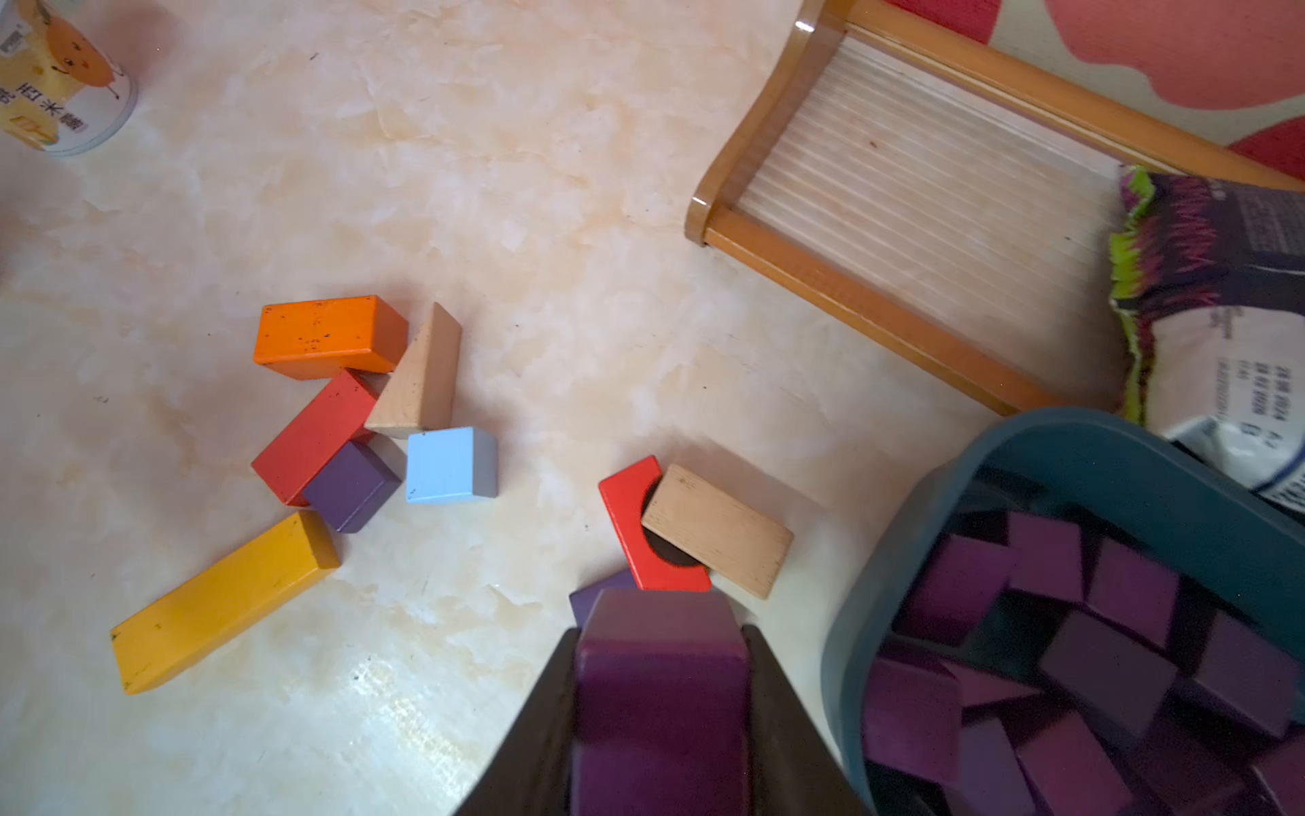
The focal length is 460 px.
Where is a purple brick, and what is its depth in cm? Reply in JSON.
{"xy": [660, 706], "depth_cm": 7.5}
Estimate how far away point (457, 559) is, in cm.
22.2
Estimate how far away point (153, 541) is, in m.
0.23
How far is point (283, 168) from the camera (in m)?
0.29
